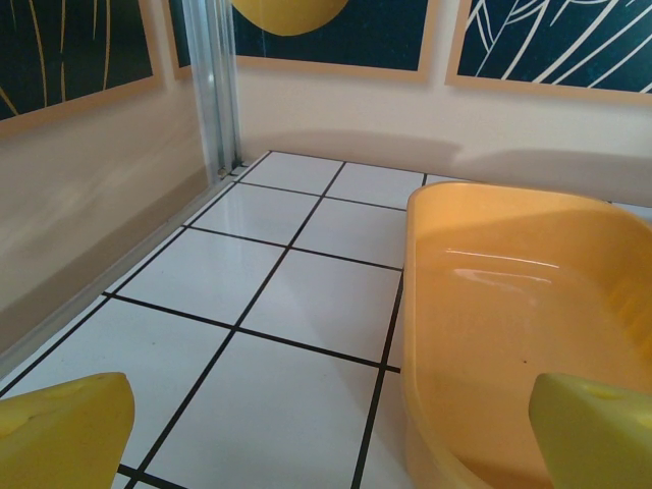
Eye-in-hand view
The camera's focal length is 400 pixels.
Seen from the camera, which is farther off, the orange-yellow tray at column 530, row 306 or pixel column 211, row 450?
the orange-yellow tray at column 530, row 306

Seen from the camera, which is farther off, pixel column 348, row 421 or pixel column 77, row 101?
pixel column 77, row 101

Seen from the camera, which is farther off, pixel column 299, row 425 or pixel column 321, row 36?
pixel column 321, row 36

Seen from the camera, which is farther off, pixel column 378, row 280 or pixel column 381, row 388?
pixel column 378, row 280

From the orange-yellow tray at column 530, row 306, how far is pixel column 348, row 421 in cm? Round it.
16 cm

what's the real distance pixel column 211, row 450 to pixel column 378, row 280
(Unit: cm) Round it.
17 cm

